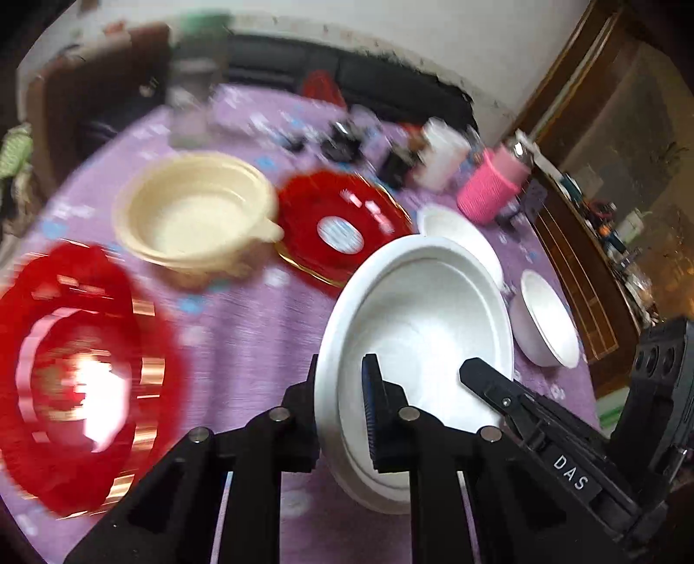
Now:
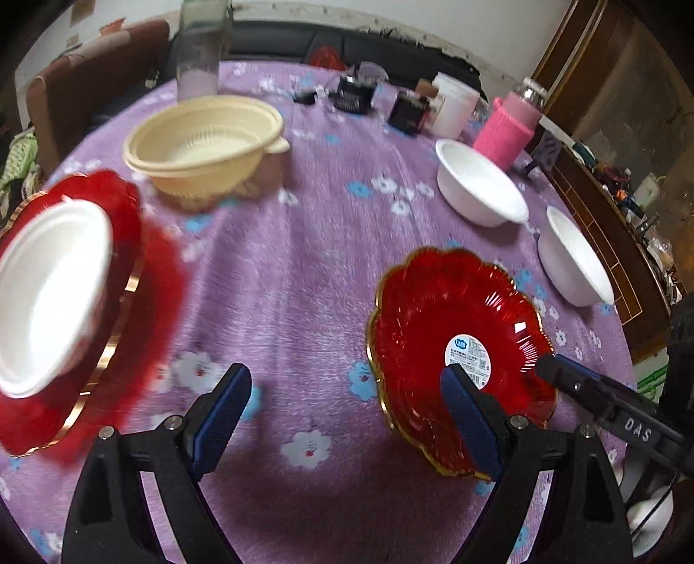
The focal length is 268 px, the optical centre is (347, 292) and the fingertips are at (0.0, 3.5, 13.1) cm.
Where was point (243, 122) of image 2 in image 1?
[233, 185]
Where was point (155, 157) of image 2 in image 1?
[147, 221]
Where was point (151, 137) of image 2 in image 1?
[141, 200]
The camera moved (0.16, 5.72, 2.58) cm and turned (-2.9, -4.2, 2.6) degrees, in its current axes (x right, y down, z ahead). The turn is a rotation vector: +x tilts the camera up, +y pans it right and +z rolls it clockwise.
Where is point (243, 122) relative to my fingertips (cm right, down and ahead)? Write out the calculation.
Match in image 1: (233, 185)
Lens distortion: too large to triangulate
Depth ~ 21.8 cm
Right of the camera ~ -10.6 cm
Down from the camera ~ -17.3 cm
From the fingertips = (right, down, depth) - fingertips = (-10.6, -17.3, 21.8) - (0.0, 3.5, 13.1) = (-10.6, -20.8, 8.7) cm
Between the fingers? no
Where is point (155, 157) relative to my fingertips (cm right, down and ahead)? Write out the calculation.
Match in image 1: (147, 221)
Lens distortion: too large to triangulate
Depth ~ 18.1 cm
Right of the camera ~ -18.2 cm
Down from the camera ~ -12.8 cm
From the fingertips = (right, down, depth) - fingertips = (-18.2, -12.8, 18.1) - (0.0, 3.5, 13.1) = (-18.2, -16.3, 5.0) cm
Between the fingers? no
